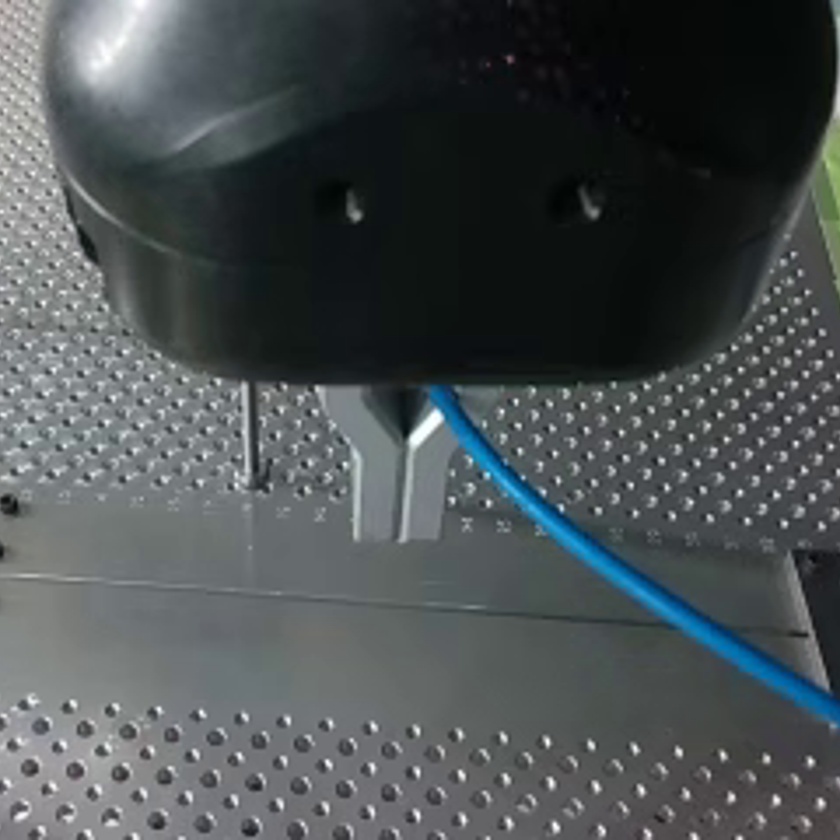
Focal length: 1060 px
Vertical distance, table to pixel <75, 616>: 0 millimeters
